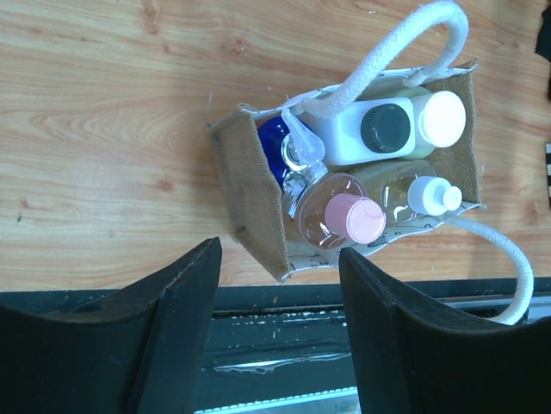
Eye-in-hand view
Need the farther of the spot at pixel 172,231 and the spot at pixel 522,285 from the camera.
The spot at pixel 172,231, it's more distant.
I want to know how far the spot at pixel 294,40 is from the camera.
Its depth is about 15.3 in.
Would you say the spot at pixel 257,133 or the spot at pixel 164,354 is farther from the camera?
It would be the spot at pixel 257,133.
